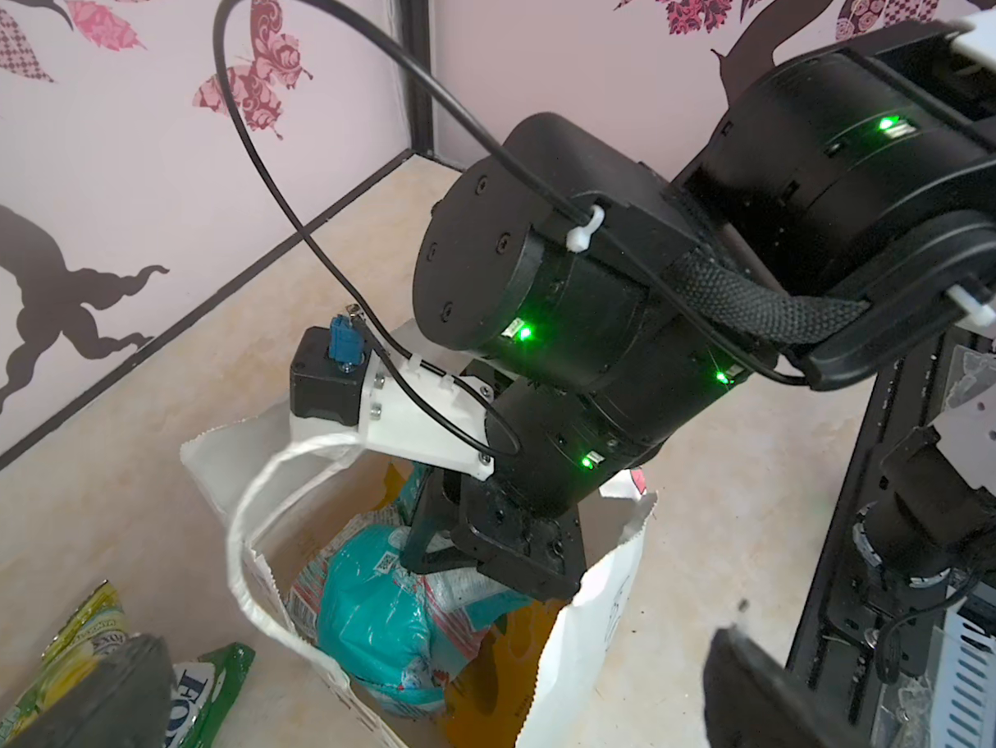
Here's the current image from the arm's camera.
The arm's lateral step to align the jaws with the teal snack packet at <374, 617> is 0.03m to the left.
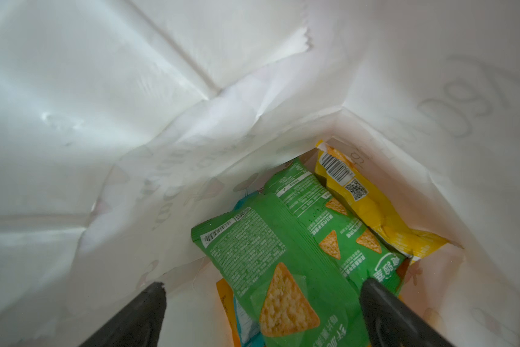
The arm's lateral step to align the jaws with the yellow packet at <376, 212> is 0.09m to the right.
